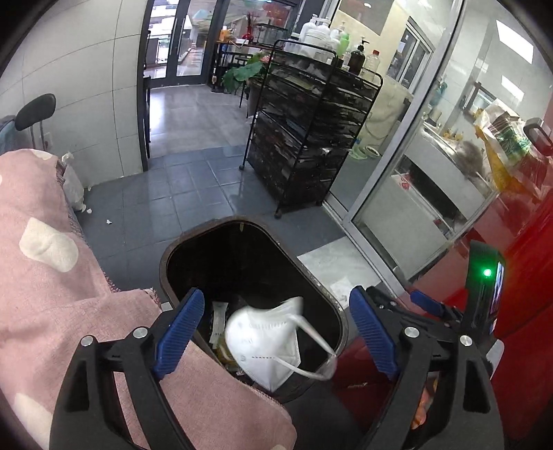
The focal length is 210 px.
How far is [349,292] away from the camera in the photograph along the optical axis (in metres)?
0.955

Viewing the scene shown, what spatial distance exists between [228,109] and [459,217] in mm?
2740

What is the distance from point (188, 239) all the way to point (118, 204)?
37.35 inches

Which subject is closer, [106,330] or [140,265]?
[106,330]

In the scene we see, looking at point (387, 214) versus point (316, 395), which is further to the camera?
point (387, 214)

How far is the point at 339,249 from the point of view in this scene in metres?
1.123

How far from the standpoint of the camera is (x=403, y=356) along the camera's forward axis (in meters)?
0.057

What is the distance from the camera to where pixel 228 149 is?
1.536 m

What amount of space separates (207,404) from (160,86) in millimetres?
4432

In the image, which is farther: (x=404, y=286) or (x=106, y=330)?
(x=404, y=286)

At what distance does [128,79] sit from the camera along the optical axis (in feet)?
2.233

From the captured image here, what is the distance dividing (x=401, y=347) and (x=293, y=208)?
3.902ft

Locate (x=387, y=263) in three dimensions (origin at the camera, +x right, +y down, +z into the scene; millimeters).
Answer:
(609, 208, 1045)

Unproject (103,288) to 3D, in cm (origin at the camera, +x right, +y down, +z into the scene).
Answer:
(-15.2, 5.3, 13.4)

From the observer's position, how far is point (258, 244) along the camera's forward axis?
1.336ft

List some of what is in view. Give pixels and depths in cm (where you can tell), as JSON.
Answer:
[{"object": "white face mask", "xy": [265, 341]}, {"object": "brown trash bin", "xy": [332, 305], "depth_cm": 31.7}, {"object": "pink spotted blanket", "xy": [52, 277]}]

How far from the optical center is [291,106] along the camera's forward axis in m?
0.888

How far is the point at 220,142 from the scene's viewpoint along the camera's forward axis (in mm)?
1819
